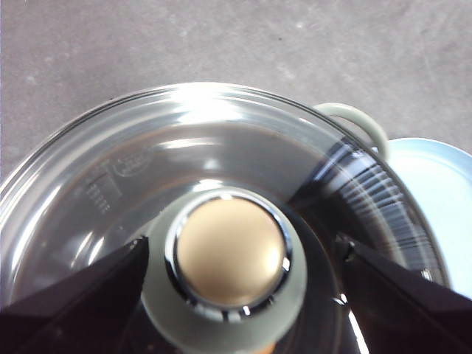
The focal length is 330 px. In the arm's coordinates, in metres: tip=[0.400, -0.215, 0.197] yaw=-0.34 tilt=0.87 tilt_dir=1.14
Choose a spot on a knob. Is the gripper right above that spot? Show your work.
Knob: pixel (225, 269)
Spot straight below the gripper: (241, 245)
Offset right in the image ≈ -0.007 m
Offset up in the image ≈ -0.012 m
Image right, in the arm's axes = (cos(yaw), sin(yaw)) = (cos(-0.34), sin(-0.34)) = (0.943, -0.333)
Image up, in the arm's axes = (-sin(yaw), cos(yaw)) = (0.333, 0.943)
Move = offset right · image right + offset up · image up = -0.007 · (0.943, -0.333) + (-0.012) · (0.333, 0.943) = (-0.011, -0.009) m
Goal = tip + move = (0.400, -0.215) + (-0.011, -0.009) = (0.389, -0.224) m
Length of the move = √((-0.011)² + (-0.009)²) = 0.014 m
Lined up (within 0.02 m)? 0.014 < 0.02, so yes
